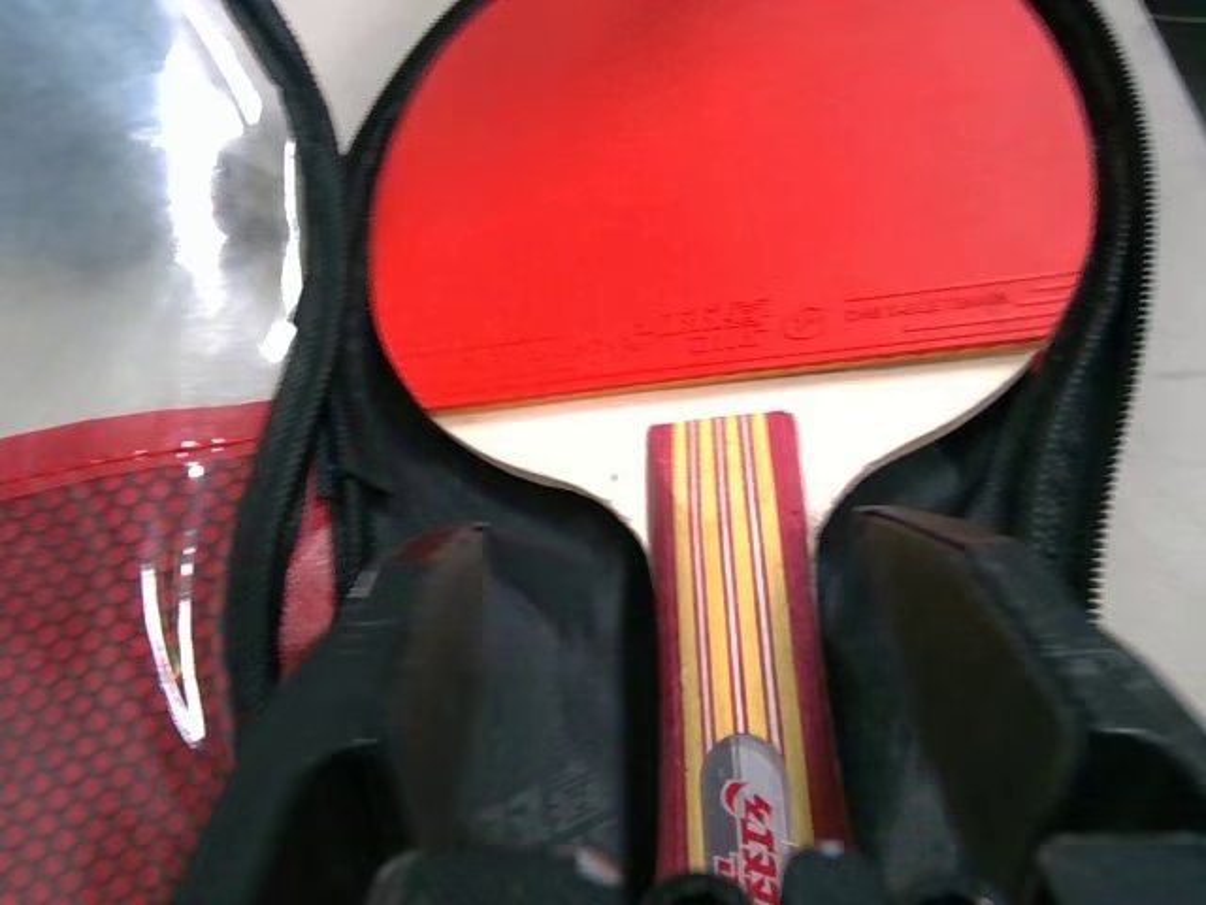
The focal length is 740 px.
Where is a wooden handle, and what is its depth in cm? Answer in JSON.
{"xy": [735, 606], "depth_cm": 11.0}
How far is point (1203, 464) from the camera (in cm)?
11.5
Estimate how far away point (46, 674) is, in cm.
11.6
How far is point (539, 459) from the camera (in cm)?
12.9
